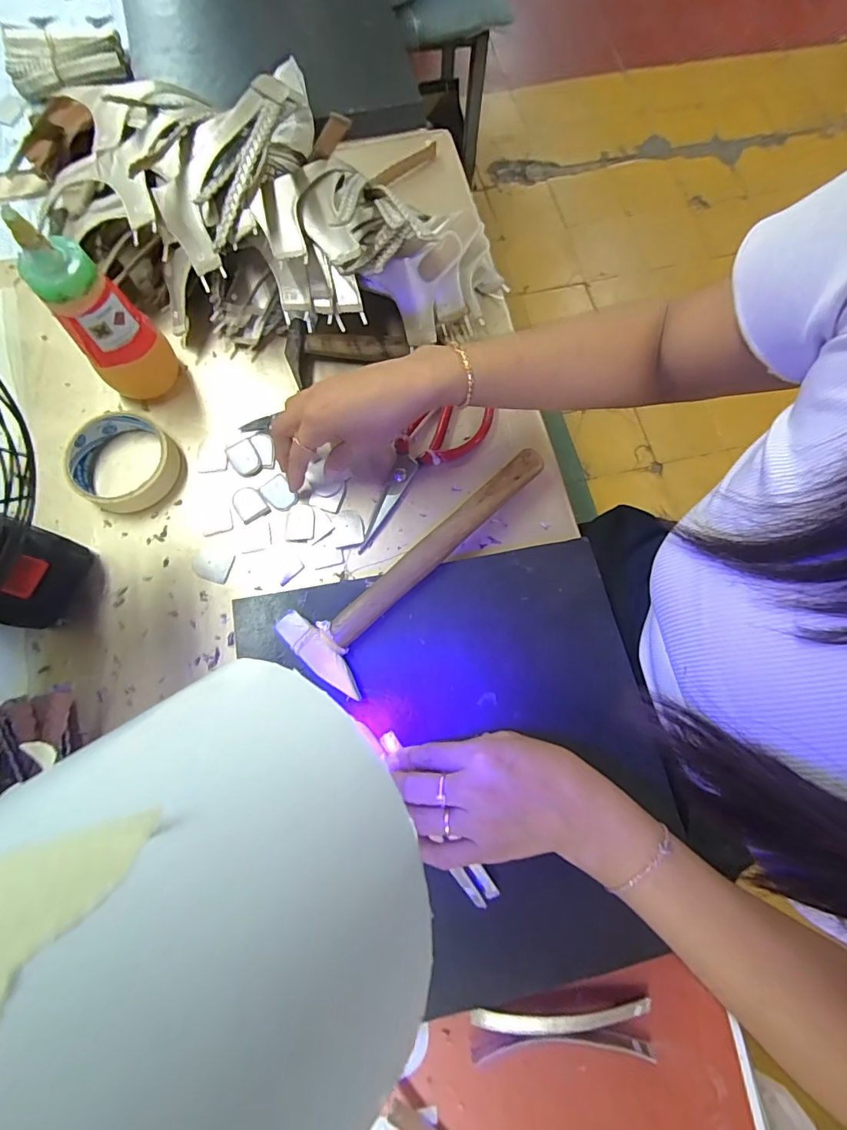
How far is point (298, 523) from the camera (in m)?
0.413
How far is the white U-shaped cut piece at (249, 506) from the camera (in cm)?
41.8
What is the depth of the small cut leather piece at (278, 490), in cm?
41.9
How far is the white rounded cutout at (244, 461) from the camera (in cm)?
42.6
